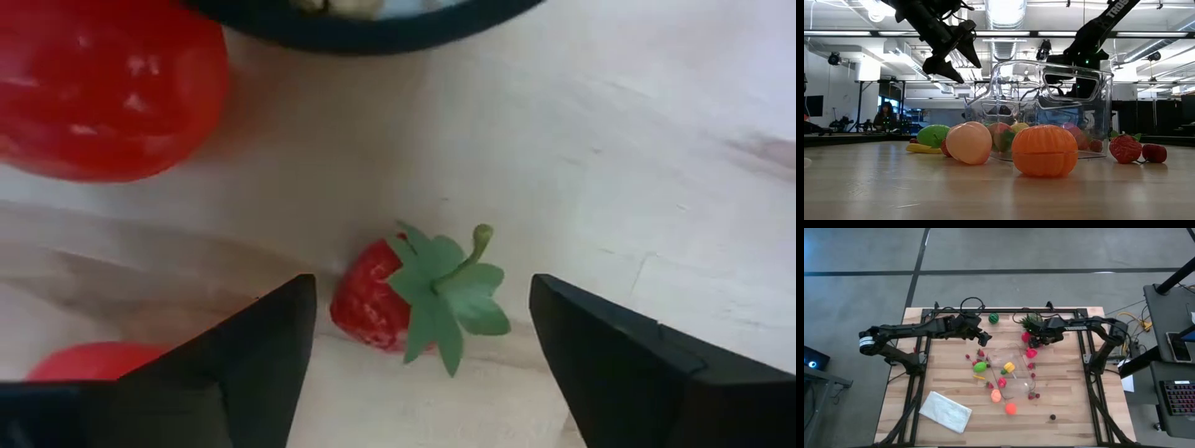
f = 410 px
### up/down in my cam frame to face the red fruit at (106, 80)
Up, as the camera sees it.

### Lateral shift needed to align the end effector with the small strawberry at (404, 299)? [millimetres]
Looks like 8 mm to the left.

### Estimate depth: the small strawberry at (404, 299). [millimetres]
That's 108 mm.

